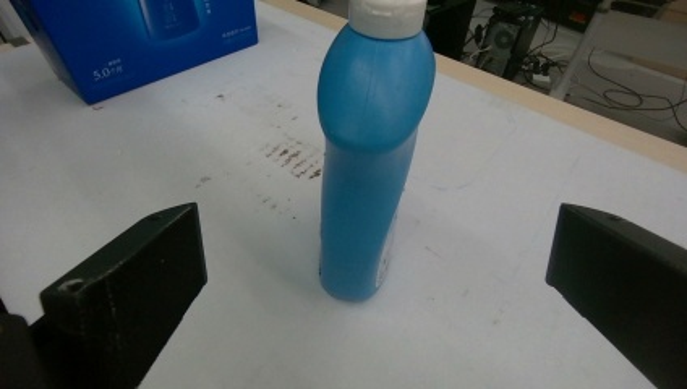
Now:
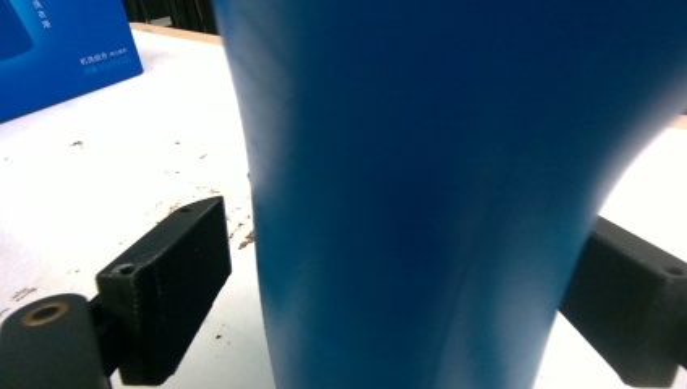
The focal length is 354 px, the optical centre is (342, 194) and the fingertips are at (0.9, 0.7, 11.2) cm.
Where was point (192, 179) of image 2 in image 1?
[286, 132]
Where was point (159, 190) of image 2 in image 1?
[267, 136]
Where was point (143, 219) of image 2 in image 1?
[259, 152]
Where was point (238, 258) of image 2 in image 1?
[308, 183]
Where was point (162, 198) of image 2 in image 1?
[269, 142]
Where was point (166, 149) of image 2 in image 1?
[272, 109]
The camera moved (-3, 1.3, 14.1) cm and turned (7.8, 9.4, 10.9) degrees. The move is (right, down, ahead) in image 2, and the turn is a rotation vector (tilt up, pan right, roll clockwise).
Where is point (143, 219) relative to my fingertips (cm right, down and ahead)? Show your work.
Match in image 1: (259, 152)
Lens distortion: small
Corrected for the turn = (259, 152) rotated by (-7.8, -9.4, -10.9) degrees = (193, 222)
Disparity in x = 193 - 143 = 50 px
Pixels from centre = 193 - 342 = -149 px
Depth = (focal length * move right - pixels from centre * move ahead) / disparity = (354 * (-3) - (-149) * 14.1) / 50 = (-1062 - (-2100.9)) / 50 = 1038.9 / 50 = 20.8 cm
Right of the camera = (x - centre x) * depth / focal length = (143 - 342) * 20.8 / 354 = -11.7 cm
Down from the camera = (y - centre y) * depth / focal length = (219 - 194) * 20.8 / 354 = 1.5 cm
From the fingertips = (right, down, depth) - fingertips = (-11.7, 1.5, 20.8) - (0.9, 0.7, 11.2) = (-12.6, 0.8, 9.6) cm
Between the fingers? no
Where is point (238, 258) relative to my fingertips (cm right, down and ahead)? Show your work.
Match in image 1: (308, 183)
Lens distortion: small
Corrected for the turn = (308, 183) rotated by (-7.8, -9.4, -10.9) degrees = (251, 244)
Disparity in y = 244 - 258 = -14 px
Pixels from centre = 244 - 194 = 50 px
Depth = (focal length * move down - pixels from centre * move ahead) / disparity = (354 * 1.3 - 50 * 14.1) / (-14) = (460.2 - 705) / (-14) = -244.8 / (-14) = 17.5 cm
Right of the camera = (x - centre x) * depth / focal length = (238 - 342) * 17.5 / 354 = -5.1 cm
Down from the camera = (y - centre y) * depth / focal length = (258 - 194) * 17.5 / 354 = 3.2 cm
From the fingertips = (right, down, depth) - fingertips = (-5.1, 3.2, 17.5) - (0.9, 0.7, 11.2) = (-6.0, 2.5, 6.3) cm
Between the fingers? no
